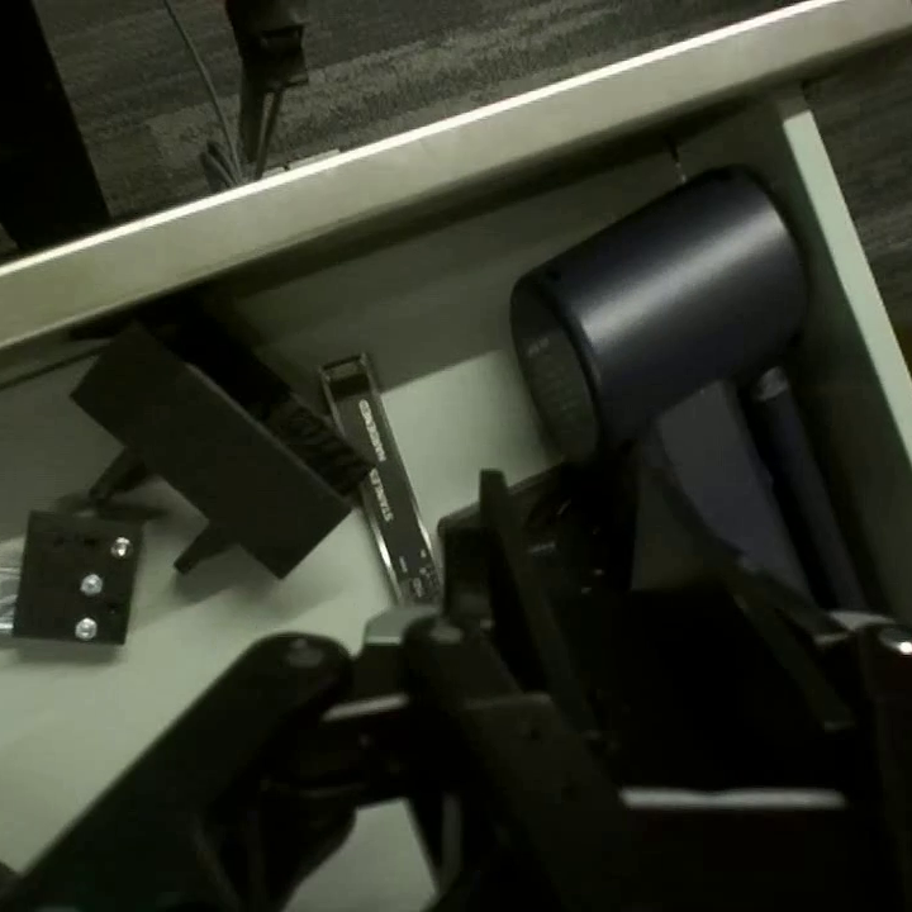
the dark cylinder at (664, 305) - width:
5.4 cm
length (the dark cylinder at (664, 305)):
8.7 cm
